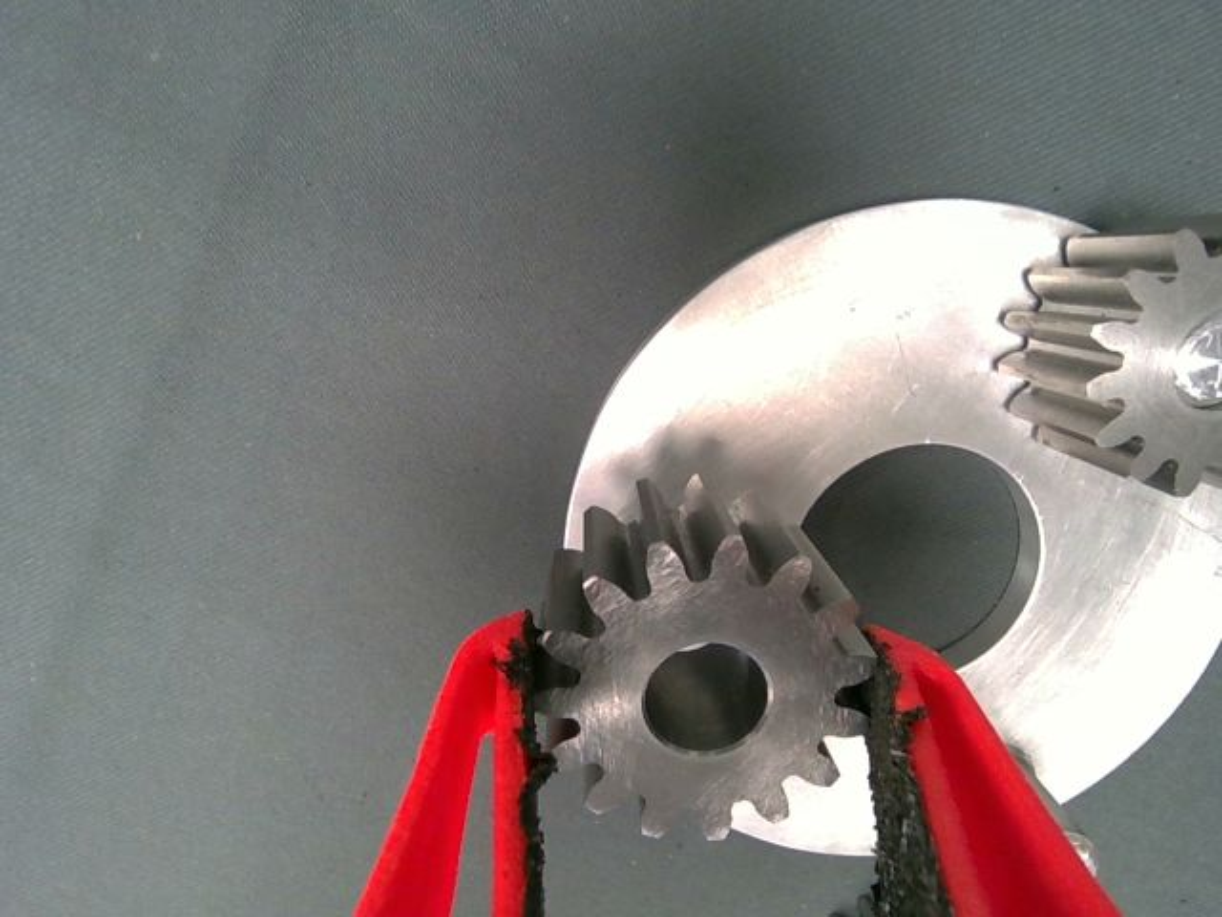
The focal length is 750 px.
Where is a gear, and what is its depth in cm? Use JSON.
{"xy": [1146, 365], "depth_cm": 10.9}
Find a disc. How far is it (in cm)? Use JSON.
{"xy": [860, 383], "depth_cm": 13.5}
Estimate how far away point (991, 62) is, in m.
0.129
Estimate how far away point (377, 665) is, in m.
0.151
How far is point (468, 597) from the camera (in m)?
0.148
